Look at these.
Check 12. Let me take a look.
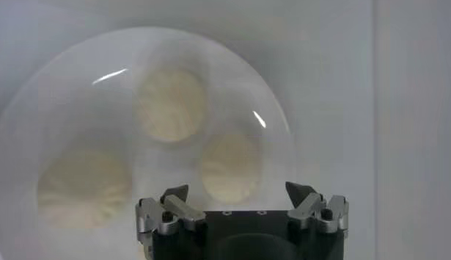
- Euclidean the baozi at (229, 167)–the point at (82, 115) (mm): 172
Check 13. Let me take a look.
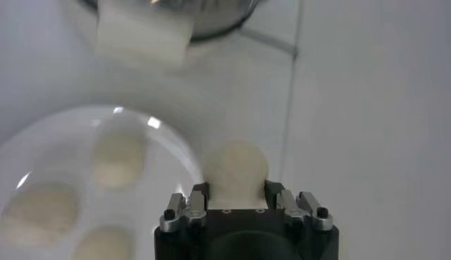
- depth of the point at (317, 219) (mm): 149
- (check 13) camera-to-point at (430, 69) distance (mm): 801
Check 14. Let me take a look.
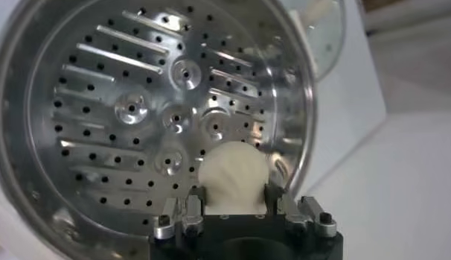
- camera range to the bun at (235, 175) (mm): 225
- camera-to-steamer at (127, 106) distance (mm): 262
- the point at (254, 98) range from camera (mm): 334
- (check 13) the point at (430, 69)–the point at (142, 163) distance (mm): 984
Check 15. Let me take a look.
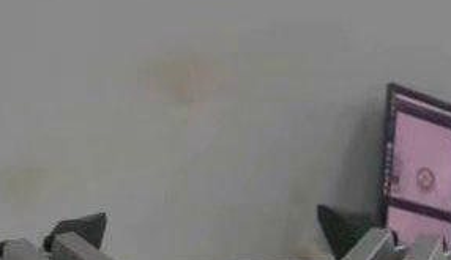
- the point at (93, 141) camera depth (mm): 647
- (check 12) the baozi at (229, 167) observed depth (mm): 300
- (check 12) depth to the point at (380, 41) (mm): 397
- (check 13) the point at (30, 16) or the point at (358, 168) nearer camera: point at (30, 16)
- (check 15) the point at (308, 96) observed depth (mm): 729
